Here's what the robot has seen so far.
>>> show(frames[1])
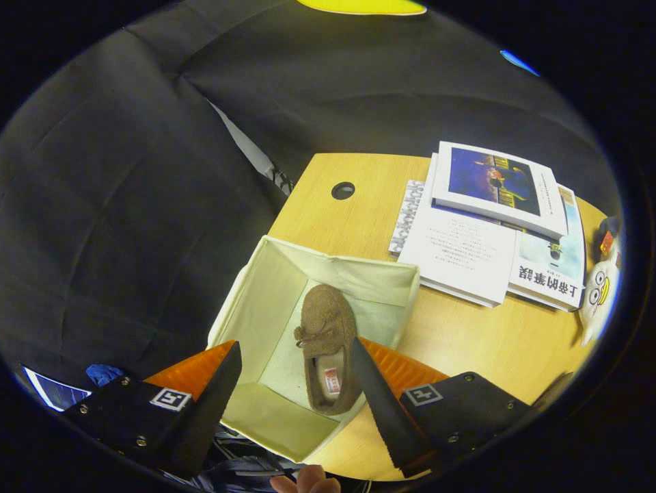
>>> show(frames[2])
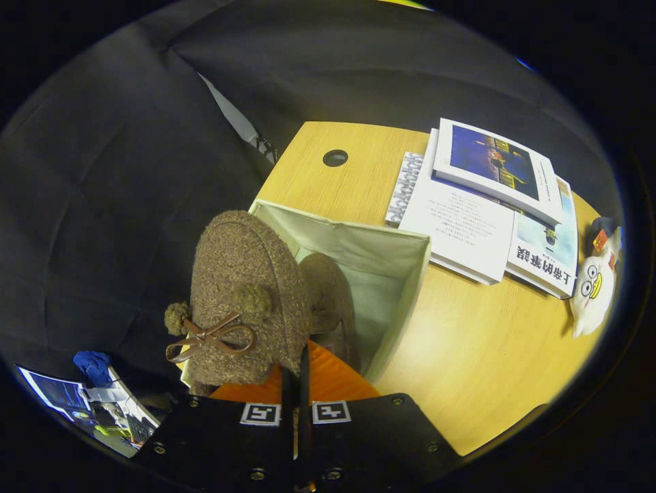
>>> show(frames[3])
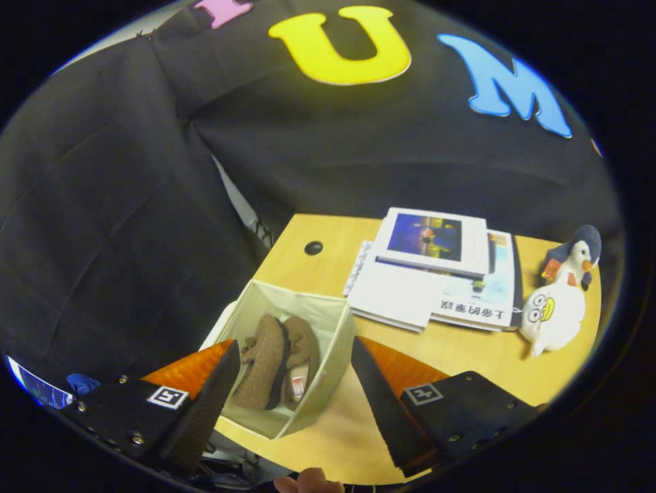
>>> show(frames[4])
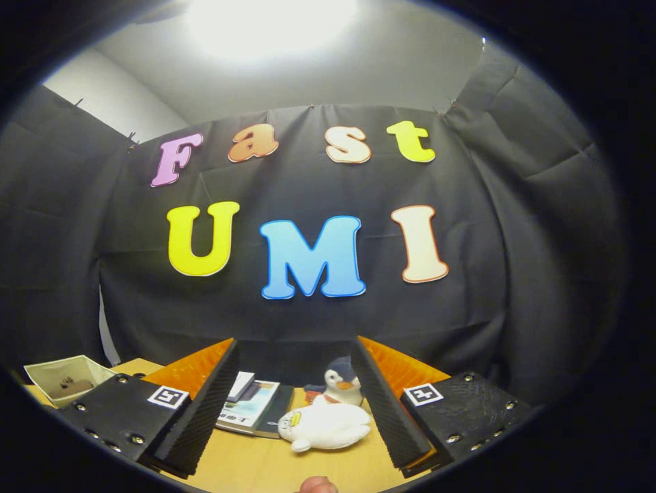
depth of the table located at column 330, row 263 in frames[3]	56.5 cm
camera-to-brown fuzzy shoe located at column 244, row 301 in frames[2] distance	10.1 cm
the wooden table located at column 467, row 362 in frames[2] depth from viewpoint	25.1 cm
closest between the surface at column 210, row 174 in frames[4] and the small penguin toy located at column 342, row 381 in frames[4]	the small penguin toy located at column 342, row 381 in frames[4]
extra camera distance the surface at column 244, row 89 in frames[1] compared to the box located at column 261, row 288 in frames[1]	18.8 cm
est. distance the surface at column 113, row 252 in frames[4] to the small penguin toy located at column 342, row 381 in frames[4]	115.6 cm
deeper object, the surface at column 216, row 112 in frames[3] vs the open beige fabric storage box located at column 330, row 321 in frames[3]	the surface at column 216, row 112 in frames[3]
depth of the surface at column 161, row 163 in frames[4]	83.1 cm
